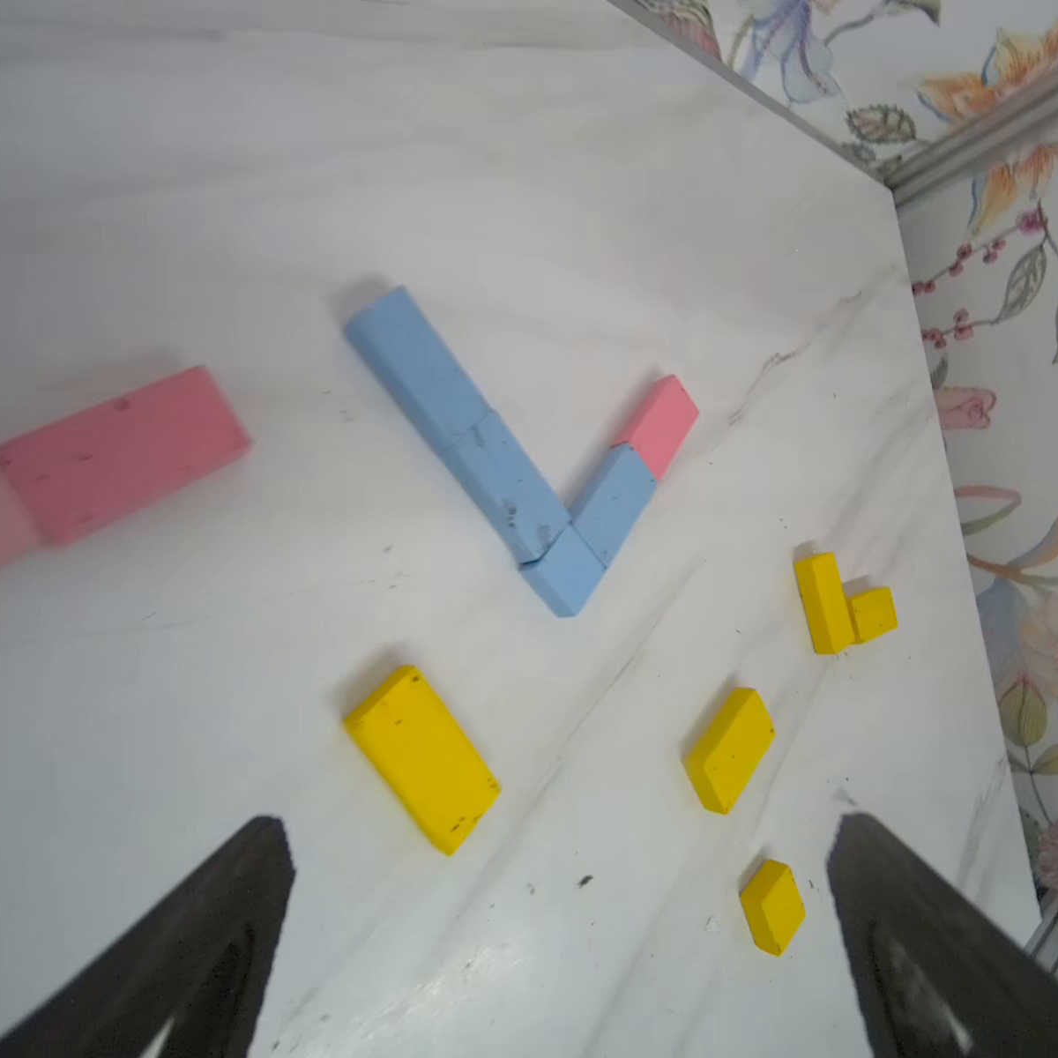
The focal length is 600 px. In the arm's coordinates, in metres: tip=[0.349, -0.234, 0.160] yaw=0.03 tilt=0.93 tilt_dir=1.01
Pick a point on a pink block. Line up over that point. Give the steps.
Pink block: pixel (661, 427)
Going straight down, the gripper lands at: (317, 764)
Gap right in the picture ~ 0.163 m
Gap up in the picture ~ 0.153 m
Picture right, in the arm's axes = (cos(yaw), sin(yaw)) = (cos(0.03), sin(0.03)) = (1.000, 0.030)
Picture up, in the arm's axes = (-sin(yaw), cos(yaw)) = (-0.030, 1.000)
Move = gap right * picture right + gap up * picture up = 0.163 * (1.000, 0.030) + 0.153 * (-0.030, 1.000) = (0.158, 0.158) m
Target = tip + move = (0.349, -0.234) + (0.158, 0.158) = (0.507, -0.076) m
Length of the move = sqrt(0.158**2 + 0.158**2) = 0.223 m
Lined up before moving (within 0.02 m)? 0.223 >= 0.02, so no
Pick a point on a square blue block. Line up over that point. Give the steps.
Square blue block: pixel (561, 578)
Going straight down, the gripper lands at: (317, 764)
Gap right in the picture ~ 0.094 m
Gap up in the picture ~ 0.068 m
Picture right, in the arm's axes = (cos(yaw), sin(yaw)) = (cos(0.03), sin(0.03)) = (1.000, 0.030)
Picture up, in the arm's axes = (-sin(yaw), cos(yaw)) = (-0.030, 1.000)
Move = gap right * picture right + gap up * picture up = 0.094 * (1.000, 0.030) + 0.068 * (-0.030, 1.000) = (0.092, 0.071) m
Target = tip + move = (0.349, -0.234) + (0.092, 0.071) = (0.441, -0.163) m
Length of the move = sqrt(0.092**2 + 0.071**2) = 0.116 m
Lined up before moving (within 0.02 m)? 0.116 >= 0.02, so no
